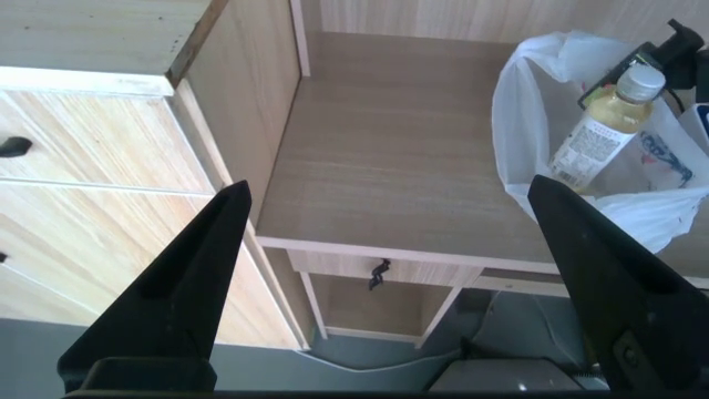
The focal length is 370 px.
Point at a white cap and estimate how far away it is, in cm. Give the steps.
Location: (640, 82)
Opposite edges: (632, 100), (649, 66)
Size in the image = √((649 − 632)² + (100 − 66)²) = 38 px
Actual size ≈ 3.8 cm
Distance from the camera = focal length × actual size / size in the image = 370 × 3.8 / 38 = 37.0 cm
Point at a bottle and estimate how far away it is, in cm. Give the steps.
Location: (618, 111)
Opposite edges: (588, 107), (626, 143)
Size in the image = √((626 − 588)² + (143 − 107)²) = 52 px
Actual size ≈ 5.8 cm
Distance from the camera = focal length × actual size / size in the image = 370 × 5.8 / 52 = 41.3 cm
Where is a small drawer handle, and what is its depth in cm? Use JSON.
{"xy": [378, 278], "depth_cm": 50.3}
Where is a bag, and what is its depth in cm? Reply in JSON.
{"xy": [540, 118], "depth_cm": 50.4}
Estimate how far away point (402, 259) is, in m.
0.470
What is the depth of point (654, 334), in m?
0.076
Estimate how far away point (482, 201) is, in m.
0.497
